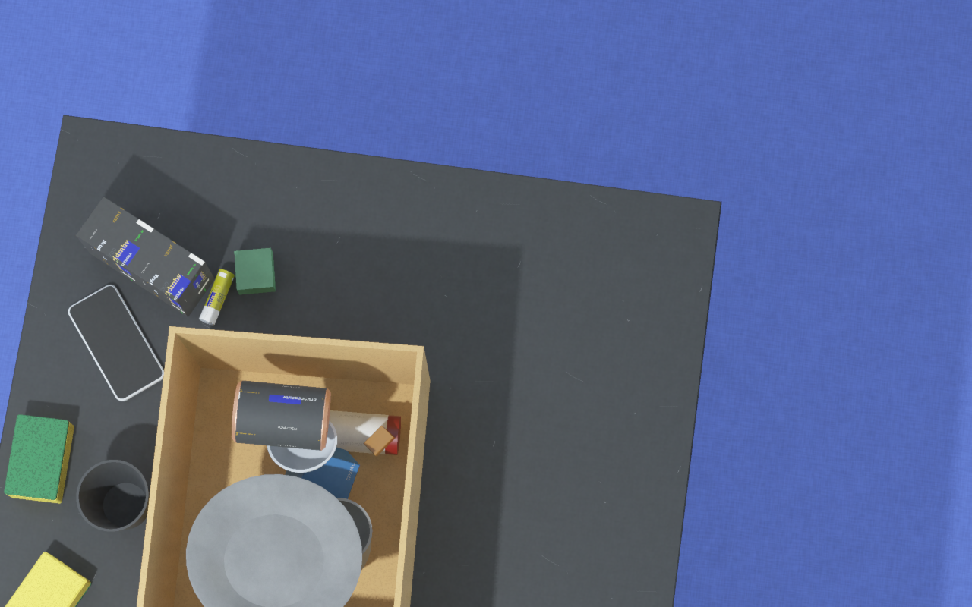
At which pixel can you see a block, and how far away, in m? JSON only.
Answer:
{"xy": [254, 271], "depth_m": 2.705}

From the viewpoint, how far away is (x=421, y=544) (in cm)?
265.5

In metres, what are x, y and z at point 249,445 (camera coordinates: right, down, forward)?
(-0.299, 0.180, 2.681)

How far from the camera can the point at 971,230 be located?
3.596 m

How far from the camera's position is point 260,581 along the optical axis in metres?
2.469

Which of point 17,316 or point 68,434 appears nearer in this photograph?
point 68,434

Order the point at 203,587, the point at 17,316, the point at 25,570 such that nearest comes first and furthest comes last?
1. the point at 203,587
2. the point at 25,570
3. the point at 17,316

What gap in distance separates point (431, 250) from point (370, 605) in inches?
18.17

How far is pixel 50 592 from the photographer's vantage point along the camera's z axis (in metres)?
2.609

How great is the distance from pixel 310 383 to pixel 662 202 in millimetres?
510

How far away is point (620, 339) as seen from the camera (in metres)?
2.710

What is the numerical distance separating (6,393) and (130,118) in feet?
1.694

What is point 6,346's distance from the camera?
11.700 ft

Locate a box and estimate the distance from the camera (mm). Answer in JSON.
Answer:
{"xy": [146, 256], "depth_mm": 2640}

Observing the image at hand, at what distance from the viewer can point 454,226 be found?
274.5 centimetres

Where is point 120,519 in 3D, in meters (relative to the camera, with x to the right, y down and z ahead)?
(-0.459, 0.271, 2.661)

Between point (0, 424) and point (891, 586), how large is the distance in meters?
1.497

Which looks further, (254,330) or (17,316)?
(17,316)

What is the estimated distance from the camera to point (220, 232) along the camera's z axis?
108.09 inches
